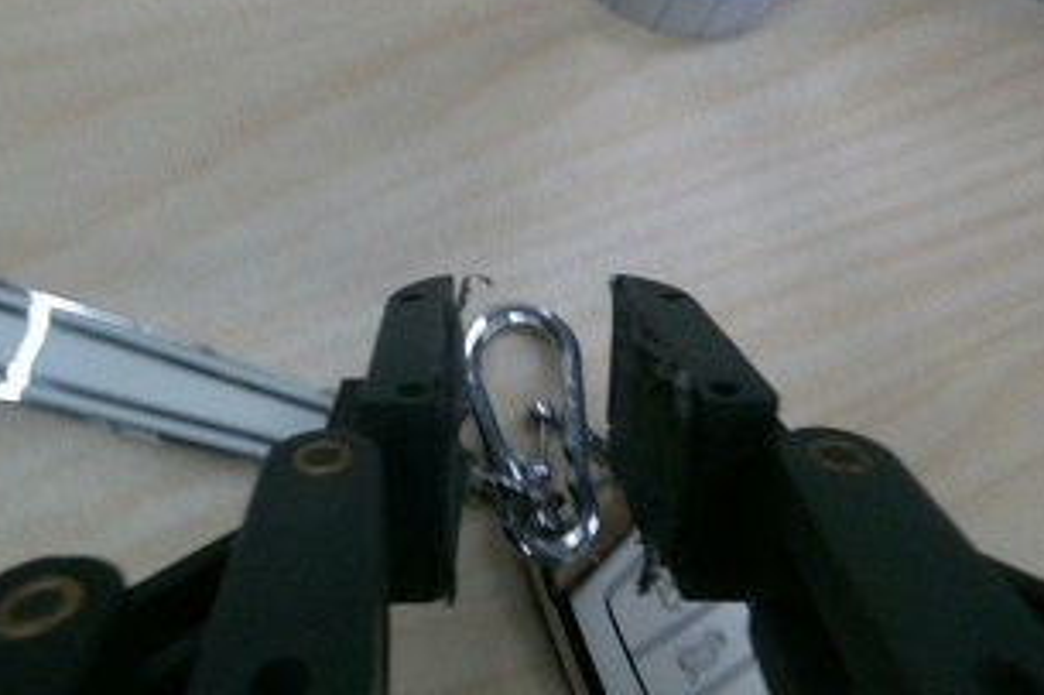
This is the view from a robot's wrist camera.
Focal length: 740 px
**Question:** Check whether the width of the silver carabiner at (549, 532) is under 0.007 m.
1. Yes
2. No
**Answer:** 2

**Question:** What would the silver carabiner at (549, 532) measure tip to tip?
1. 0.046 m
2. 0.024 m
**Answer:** 1

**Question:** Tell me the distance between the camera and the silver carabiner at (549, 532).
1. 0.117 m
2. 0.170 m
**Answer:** 1

